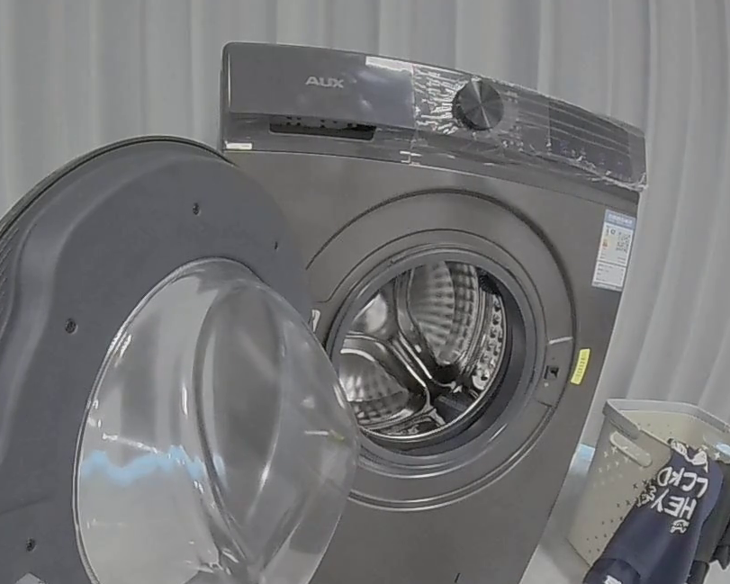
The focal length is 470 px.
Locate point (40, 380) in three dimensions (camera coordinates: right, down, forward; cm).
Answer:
(-15.7, 3.5, 19.2)

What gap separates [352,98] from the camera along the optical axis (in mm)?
557

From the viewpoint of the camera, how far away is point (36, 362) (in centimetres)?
19.0

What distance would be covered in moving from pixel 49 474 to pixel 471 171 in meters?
0.573

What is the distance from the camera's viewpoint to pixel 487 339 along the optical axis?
2.632ft

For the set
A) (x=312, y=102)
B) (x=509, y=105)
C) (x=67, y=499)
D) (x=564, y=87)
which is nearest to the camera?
(x=67, y=499)

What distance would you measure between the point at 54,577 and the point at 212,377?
15.8 cm

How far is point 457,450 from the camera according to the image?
0.701 m

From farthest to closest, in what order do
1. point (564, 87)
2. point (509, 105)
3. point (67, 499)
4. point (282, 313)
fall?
point (564, 87)
point (509, 105)
point (282, 313)
point (67, 499)

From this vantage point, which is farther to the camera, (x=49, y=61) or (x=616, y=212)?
(x=49, y=61)

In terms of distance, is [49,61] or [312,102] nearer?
[312,102]

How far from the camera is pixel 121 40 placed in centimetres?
90.1

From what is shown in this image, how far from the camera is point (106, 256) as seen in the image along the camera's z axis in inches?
9.28

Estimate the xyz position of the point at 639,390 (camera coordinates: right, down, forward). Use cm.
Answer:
(96.6, 27.6, 158.3)

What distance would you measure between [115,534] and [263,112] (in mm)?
459

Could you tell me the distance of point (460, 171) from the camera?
2.022 ft

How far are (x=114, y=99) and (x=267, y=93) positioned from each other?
23.00 inches

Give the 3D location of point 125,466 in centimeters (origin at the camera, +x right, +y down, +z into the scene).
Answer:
(-13.2, 9.3, 22.6)

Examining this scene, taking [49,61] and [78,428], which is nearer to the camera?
[78,428]

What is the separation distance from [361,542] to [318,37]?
1.058 m

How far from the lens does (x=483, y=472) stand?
2.380ft

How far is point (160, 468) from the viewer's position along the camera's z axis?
0.758 ft

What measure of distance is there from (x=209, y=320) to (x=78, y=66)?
0.914 m
